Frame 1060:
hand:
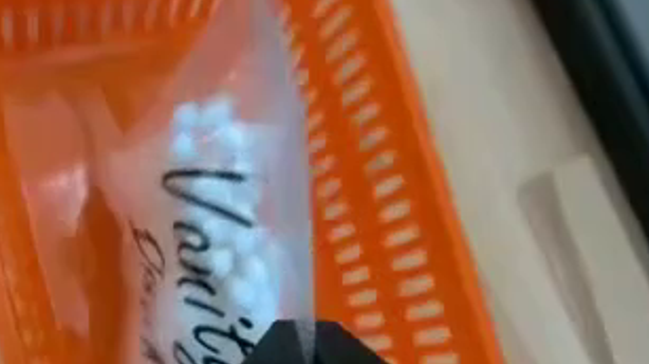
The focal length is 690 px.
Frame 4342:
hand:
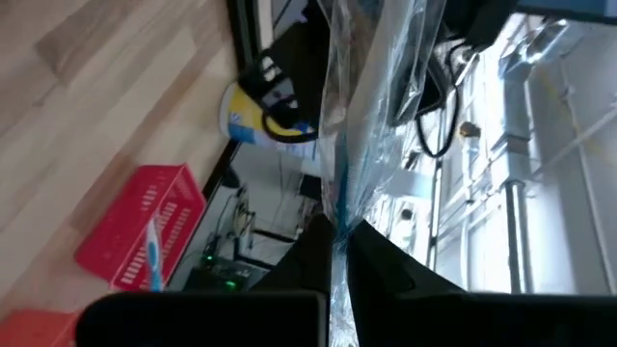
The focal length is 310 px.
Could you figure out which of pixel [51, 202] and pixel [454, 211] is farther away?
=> Pixel [454, 211]
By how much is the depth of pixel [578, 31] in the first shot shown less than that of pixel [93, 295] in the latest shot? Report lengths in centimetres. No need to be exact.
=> 7 centimeters
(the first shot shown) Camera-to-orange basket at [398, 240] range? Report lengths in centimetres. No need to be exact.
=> 19 centimeters
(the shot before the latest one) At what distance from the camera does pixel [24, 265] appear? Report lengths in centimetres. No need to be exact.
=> 16 centimeters
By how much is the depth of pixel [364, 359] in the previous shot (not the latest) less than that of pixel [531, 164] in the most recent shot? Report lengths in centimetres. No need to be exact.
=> 331 centimeters
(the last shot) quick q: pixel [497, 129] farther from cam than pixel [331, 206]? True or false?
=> True
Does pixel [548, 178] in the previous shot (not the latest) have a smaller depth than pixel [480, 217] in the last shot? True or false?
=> True
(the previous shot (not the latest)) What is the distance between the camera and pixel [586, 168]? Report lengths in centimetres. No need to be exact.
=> 28 centimeters
